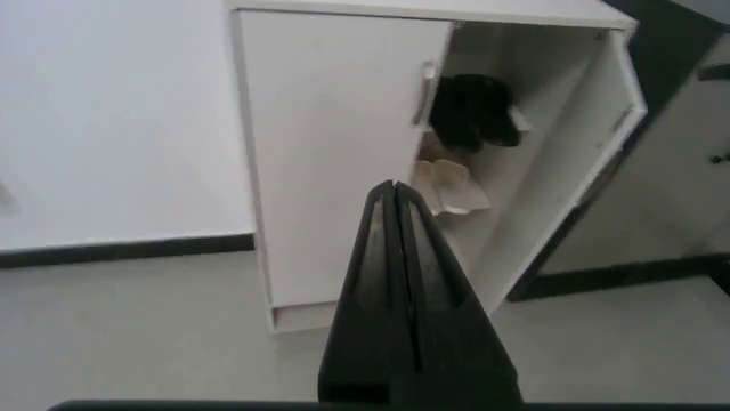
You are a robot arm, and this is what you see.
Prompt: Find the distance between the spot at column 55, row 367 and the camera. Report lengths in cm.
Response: Estimated at 71 cm.

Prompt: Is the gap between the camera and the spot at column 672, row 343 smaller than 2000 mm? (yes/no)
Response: Yes.

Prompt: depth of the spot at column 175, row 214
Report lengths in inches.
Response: It's roughly 38 in from the lens.

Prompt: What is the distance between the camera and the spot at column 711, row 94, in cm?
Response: Roughly 59 cm from the viewpoint.

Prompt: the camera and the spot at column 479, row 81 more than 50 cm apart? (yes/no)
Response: Yes.

